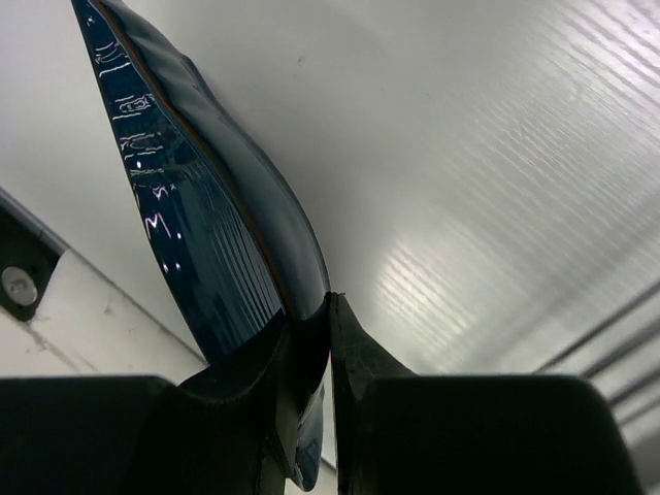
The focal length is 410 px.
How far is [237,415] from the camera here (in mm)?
50

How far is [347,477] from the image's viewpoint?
6.9 cm

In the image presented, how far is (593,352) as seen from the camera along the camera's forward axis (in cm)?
19.1

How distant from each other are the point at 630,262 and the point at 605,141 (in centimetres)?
5.4

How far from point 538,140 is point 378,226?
0.080 m

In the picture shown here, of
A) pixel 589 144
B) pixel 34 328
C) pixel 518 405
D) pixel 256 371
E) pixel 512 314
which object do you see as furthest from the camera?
pixel 34 328

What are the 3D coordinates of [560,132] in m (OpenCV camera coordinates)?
(0.095, -0.049, 0.168)

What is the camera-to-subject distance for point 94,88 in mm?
226

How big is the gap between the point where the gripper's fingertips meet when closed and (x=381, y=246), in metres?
0.069

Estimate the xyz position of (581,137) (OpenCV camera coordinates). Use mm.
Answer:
(103, -47, 166)

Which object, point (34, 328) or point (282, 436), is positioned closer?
point (282, 436)

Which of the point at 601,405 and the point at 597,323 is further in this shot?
the point at 597,323

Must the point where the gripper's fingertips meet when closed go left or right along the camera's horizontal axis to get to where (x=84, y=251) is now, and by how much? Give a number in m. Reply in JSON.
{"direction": "left", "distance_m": 0.156}

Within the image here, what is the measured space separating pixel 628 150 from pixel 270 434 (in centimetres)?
17.5

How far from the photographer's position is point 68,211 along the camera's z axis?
25.7 centimetres

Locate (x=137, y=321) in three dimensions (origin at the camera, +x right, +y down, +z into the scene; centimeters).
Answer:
(-12.8, 4.7, 26.8)

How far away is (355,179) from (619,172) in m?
0.112

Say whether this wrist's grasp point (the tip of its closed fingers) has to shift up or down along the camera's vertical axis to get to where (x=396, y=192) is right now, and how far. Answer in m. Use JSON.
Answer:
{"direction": "up", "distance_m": 0.047}

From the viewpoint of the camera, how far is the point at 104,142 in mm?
236

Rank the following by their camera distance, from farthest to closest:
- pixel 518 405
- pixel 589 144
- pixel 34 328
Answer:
pixel 34 328 > pixel 589 144 > pixel 518 405

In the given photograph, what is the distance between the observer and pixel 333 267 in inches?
8.58

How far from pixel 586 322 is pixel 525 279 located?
0.112 ft

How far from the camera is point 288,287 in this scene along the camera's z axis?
0.410 ft

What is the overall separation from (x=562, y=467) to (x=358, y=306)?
19.2 centimetres

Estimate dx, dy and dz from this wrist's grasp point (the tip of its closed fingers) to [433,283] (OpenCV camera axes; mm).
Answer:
(56, -3, 56)

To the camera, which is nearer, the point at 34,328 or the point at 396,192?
the point at 396,192

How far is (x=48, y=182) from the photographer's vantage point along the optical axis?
0.836 ft
